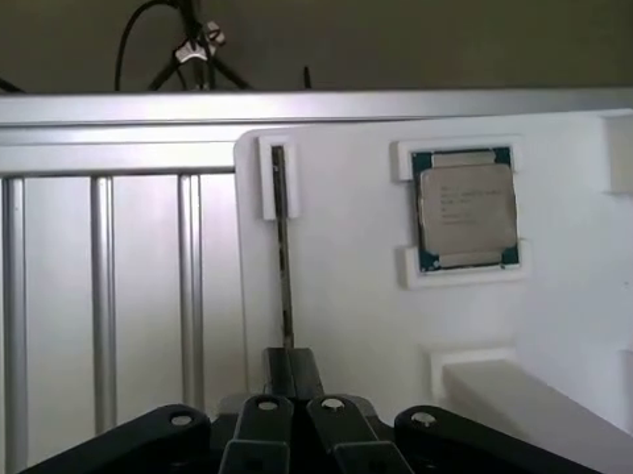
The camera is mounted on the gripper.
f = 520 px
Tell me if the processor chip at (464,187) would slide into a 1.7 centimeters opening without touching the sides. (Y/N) N
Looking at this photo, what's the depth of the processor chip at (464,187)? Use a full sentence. The z-distance from the camera to the processor chip at (464,187) is 22 centimeters.
